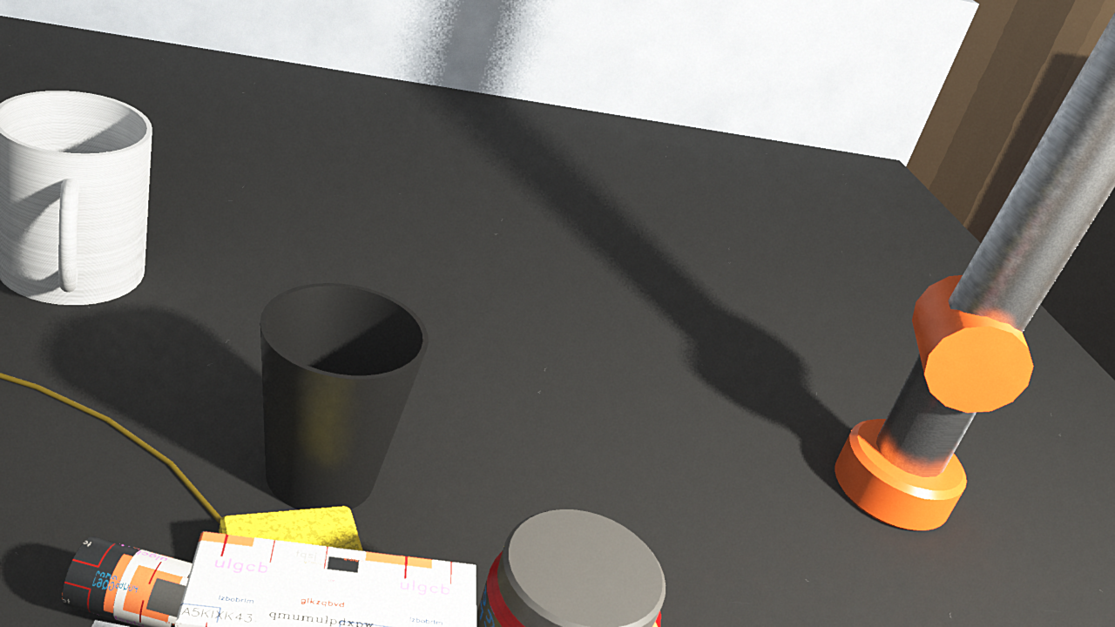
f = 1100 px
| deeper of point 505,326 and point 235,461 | point 505,326 |
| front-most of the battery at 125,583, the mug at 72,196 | the battery |
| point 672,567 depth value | 63.6 cm |
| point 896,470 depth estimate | 71.2 cm |
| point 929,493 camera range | 70.2 cm |
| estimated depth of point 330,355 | 62.5 cm |
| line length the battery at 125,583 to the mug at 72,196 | 25.6 cm |
